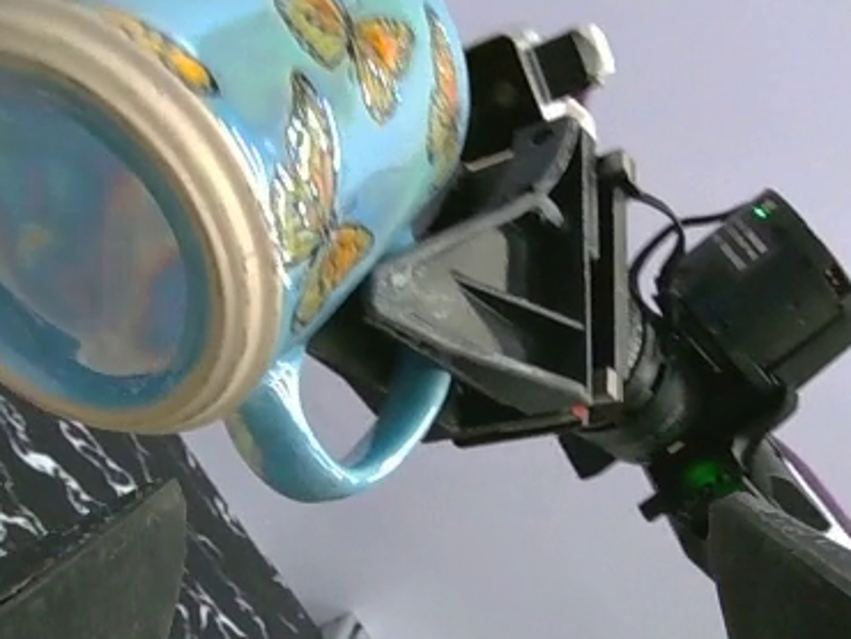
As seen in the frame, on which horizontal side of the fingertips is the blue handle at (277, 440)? Left.
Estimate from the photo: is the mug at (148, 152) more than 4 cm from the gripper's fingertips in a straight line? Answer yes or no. Yes.
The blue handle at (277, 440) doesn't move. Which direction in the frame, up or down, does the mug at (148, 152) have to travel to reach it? Down.
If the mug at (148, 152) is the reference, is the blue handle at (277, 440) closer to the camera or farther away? Farther.
